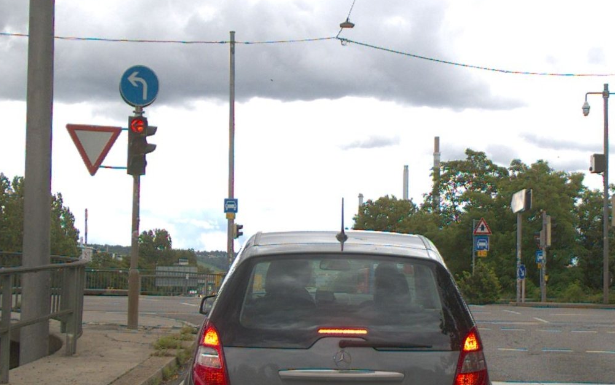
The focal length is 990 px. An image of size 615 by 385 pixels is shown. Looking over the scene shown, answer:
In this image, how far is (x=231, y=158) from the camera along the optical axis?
46.6m

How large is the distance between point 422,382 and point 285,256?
3.10 ft

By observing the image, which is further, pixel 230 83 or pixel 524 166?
pixel 524 166

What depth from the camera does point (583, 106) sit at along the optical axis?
29.4 meters

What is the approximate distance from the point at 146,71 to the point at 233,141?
102 ft

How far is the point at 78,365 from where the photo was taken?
35.3 feet

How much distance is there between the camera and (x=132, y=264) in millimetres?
38513

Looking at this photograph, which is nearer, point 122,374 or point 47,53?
point 122,374

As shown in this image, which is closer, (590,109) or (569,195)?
(590,109)

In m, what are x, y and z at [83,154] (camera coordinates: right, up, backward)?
(-3.38, 0.54, -15.19)

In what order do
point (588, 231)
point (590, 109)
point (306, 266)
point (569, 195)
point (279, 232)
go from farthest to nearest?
point (569, 195)
point (588, 231)
point (590, 109)
point (306, 266)
point (279, 232)

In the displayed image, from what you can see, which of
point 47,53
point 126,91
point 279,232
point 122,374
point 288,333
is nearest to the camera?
point 288,333

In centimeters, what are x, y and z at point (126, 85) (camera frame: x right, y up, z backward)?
(-277, 156, -1542)

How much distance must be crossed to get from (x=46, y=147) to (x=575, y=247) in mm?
44982

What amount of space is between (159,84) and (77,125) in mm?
1380

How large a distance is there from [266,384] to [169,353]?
697 centimetres

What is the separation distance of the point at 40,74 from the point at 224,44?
35740 mm

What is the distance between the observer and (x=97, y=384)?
9305 mm

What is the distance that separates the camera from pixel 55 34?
1190 centimetres

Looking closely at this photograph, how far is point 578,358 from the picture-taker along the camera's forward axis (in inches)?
558

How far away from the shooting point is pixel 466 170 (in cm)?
7275

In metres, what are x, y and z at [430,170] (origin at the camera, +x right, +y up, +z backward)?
(9.61, 1.65, -76.90)

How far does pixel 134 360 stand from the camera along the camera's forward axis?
11.2 metres
